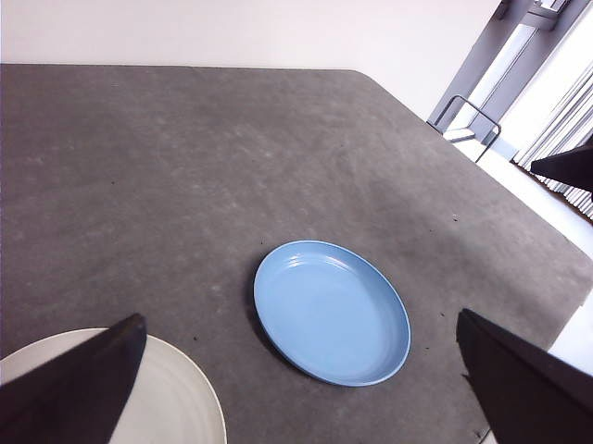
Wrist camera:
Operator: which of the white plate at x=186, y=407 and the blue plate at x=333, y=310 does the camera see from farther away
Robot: That would be the blue plate.
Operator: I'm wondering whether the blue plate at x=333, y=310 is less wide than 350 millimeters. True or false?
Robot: True.
